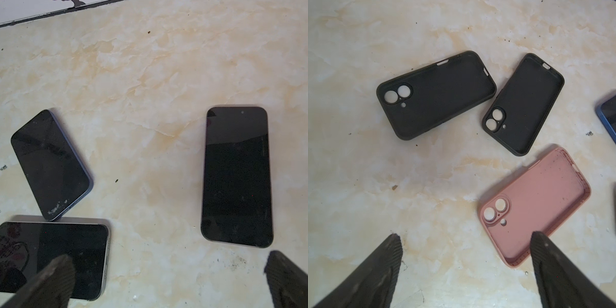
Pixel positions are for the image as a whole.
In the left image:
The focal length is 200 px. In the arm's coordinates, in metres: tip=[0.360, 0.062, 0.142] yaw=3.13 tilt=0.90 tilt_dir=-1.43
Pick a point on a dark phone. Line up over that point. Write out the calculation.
Dark phone: at (236, 177)
Going straight down, the gripper lands at: (189, 253)
Error right in the image ≈ 0.056 m
Error up in the image ≈ 0.072 m
Image right, in the arm's axes = (cos(yaw), sin(yaw)) = (cos(3.13), sin(3.13)) = (-1.000, 0.012)
Image up, in the arm's axes = (-sin(yaw), cos(yaw)) = (-0.012, -1.000)
Move = error right × image right + error up × image up = 0.056 × (-1.000, 0.012) + 0.072 × (-0.012, -1.000) = (-0.057, -0.071) m
Target = tip + move = (0.360, 0.062) + (-0.057, -0.071) = (0.303, -0.009) m
Length of the move = √((-0.057)² + (-0.071)²) = 0.091 m
Lined up before the move (within 0.02 m)? 0.091 ≥ 0.02, so no
